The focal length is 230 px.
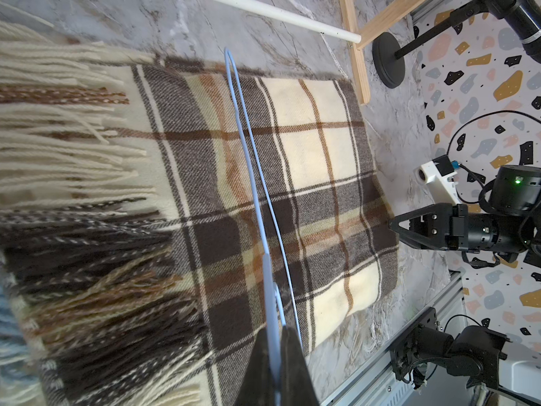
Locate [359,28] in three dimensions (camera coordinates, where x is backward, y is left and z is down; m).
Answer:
(-0.474, -0.186, -0.336)

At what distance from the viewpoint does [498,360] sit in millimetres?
357

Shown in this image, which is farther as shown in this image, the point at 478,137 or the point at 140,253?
the point at 478,137

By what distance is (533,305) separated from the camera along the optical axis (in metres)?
0.55

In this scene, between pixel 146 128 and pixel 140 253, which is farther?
pixel 146 128

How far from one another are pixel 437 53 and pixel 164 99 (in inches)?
30.24

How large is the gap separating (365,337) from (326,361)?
10.4 cm

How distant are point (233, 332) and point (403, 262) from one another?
16.85 inches

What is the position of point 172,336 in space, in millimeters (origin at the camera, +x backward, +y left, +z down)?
(-200, 85, 110)

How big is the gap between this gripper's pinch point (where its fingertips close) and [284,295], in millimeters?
189

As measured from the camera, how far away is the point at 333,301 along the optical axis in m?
0.31

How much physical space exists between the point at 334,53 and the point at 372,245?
331 mm

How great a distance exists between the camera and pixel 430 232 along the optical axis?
0.34 m

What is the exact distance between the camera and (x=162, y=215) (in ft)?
0.66

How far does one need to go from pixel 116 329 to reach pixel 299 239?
202mm

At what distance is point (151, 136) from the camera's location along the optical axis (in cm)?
21.0

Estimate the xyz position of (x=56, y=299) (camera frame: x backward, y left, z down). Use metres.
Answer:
(-0.154, 0.142, 0.060)

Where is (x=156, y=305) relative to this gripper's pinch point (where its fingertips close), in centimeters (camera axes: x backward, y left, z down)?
(-10.2, 10.1, 2.8)

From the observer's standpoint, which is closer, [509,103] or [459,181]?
[509,103]

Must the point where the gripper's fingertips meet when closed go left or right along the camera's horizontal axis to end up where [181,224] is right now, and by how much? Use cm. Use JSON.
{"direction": "left", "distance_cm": 8.4}

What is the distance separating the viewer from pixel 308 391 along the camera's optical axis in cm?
6.0

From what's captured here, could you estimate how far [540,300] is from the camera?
1.749ft

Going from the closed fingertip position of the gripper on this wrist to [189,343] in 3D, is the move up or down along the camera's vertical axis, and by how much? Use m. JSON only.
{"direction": "down", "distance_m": 0.066}

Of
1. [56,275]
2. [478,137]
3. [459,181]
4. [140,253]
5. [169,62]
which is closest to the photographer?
[56,275]

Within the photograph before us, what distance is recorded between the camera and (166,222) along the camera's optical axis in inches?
7.95

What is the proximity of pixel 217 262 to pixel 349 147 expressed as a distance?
26.4 centimetres

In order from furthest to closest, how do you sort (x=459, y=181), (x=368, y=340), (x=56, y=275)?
(x=459, y=181), (x=368, y=340), (x=56, y=275)
